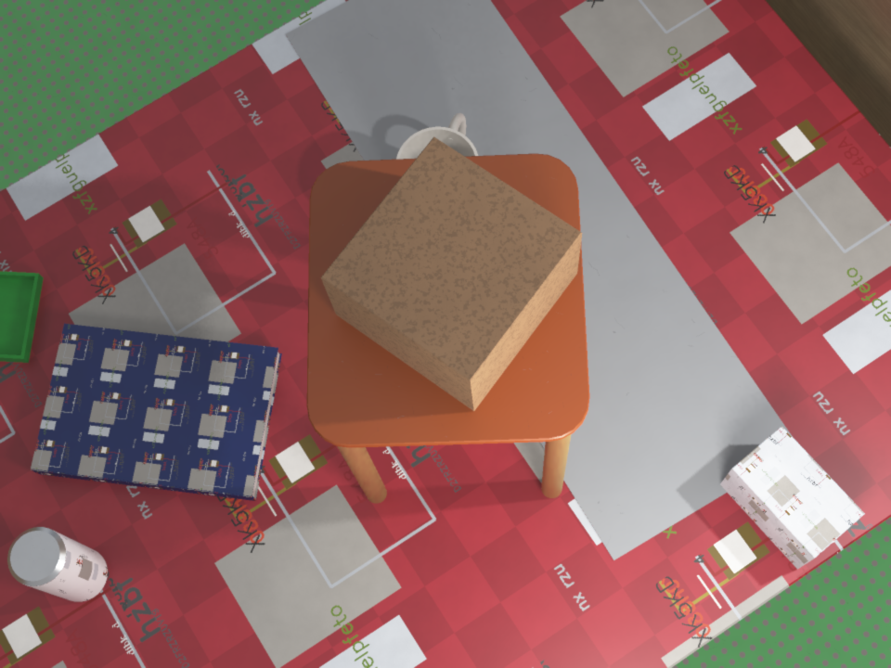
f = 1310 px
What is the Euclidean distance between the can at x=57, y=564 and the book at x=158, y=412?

0.21m.

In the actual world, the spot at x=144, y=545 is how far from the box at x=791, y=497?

0.63m.

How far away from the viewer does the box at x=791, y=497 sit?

1.21m.

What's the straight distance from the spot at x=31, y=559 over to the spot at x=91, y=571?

0.09m.

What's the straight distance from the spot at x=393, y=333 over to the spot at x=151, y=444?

0.46m.

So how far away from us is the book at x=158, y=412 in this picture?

1.32m.

